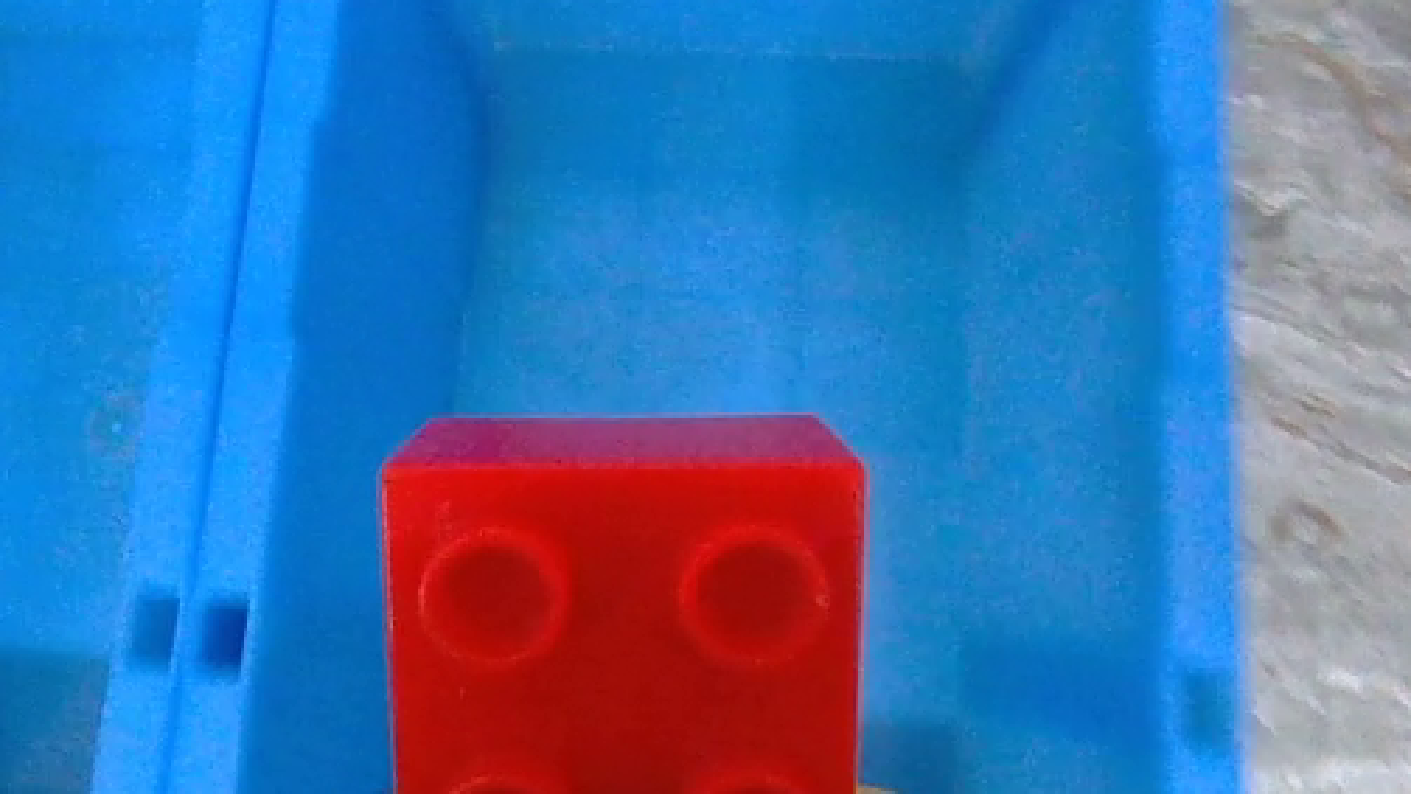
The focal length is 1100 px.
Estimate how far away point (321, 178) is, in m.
0.182
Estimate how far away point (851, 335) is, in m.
0.274
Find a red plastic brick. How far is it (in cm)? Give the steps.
Position in the image: (626, 596)
Endpoints: (396, 763), (854, 763)
Span in the image = 854 - 396 = 458 px
True span ≈ 2.8 cm
Distance from the camera = focal length * true span / span in the image = 1100 * 2.8 / 458 = 6.7 cm
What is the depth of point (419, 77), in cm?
23.3
